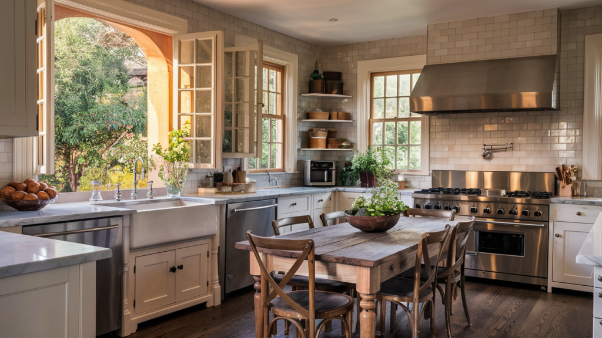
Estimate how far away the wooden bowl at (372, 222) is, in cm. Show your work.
Endpoints: (345, 217), (400, 217)
Actual size ≈ 37.7 cm
Size in pixels = 400 - 345 = 55 px
Focal length ≈ 470 px
Depth = focal length · actual size / size in pixels = 470 · 37.7 / 55 = 322.2 cm
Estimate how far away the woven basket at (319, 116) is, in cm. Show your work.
Endpoints: (307, 115), (329, 115)
Actual size ≈ 30.2 cm
Size in pixels = 329 - 307 = 22 px
Depth = focal length · actual size / size in pixels = 470 · 30.2 / 22 = 645.2 cm
